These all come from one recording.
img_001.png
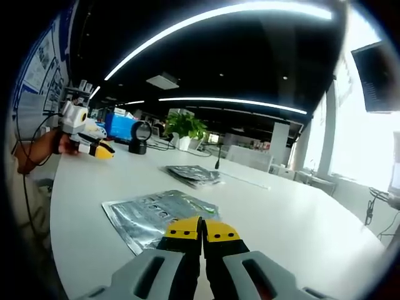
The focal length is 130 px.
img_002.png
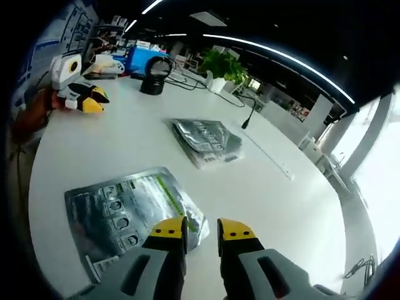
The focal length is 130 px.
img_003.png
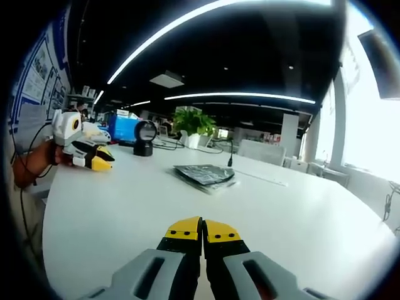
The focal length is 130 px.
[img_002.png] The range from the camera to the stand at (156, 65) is 328 millimetres.
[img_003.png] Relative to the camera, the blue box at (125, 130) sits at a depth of 725 millimetres.
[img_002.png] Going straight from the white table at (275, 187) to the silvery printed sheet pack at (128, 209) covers 292 millimetres.
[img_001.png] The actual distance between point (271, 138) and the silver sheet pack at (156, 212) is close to 5445 millimetres.
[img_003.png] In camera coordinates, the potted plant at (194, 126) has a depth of 974 millimetres.
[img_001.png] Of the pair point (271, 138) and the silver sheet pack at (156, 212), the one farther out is point (271, 138).
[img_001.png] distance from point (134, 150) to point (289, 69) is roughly 2942 millimetres
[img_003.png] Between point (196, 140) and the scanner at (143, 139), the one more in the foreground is the scanner at (143, 139).
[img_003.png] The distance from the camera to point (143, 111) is 5521 millimetres.
